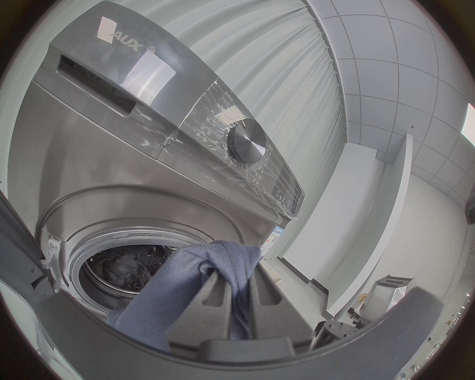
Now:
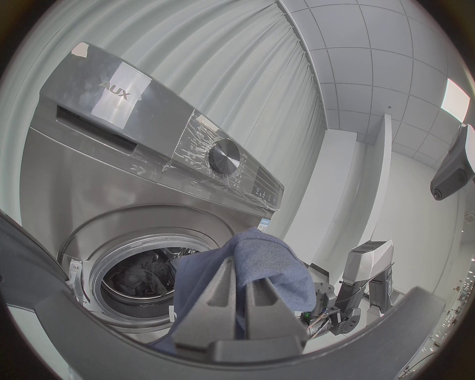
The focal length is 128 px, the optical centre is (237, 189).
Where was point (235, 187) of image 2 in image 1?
[254, 183]
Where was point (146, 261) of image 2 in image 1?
[142, 252]
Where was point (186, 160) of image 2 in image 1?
[197, 134]
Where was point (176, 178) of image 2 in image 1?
[181, 158]
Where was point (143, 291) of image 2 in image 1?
[132, 284]
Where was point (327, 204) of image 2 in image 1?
[338, 220]
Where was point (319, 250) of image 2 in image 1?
[323, 266]
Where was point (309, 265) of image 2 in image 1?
[309, 280]
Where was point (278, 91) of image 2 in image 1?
[303, 96]
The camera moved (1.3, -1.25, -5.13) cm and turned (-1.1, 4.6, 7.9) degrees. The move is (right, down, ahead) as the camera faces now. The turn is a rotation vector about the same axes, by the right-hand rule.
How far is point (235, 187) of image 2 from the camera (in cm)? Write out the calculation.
Match in image 1: (254, 183)
Lens distortion: small
With the camera's turn undone = (254, 183) rotated by (1.1, -4.6, -7.9) degrees = (243, 179)
Parallax in x = 243 - 235 = 8 px, too small to triangulate
Estimated depth ~ 26.1 cm
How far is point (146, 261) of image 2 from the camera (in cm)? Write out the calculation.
Match in image 1: (142, 252)
Lens distortion: too large to triangulate
Estimated depth ~ 40.2 cm
